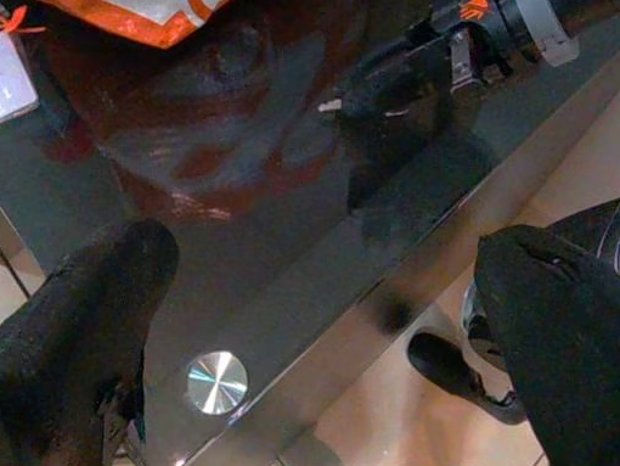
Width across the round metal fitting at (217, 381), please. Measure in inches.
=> The estimated width of the round metal fitting at (217, 381) is 1.1 in.
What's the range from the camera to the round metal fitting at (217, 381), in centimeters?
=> From the lens, the round metal fitting at (217, 381) is about 21.5 cm away.
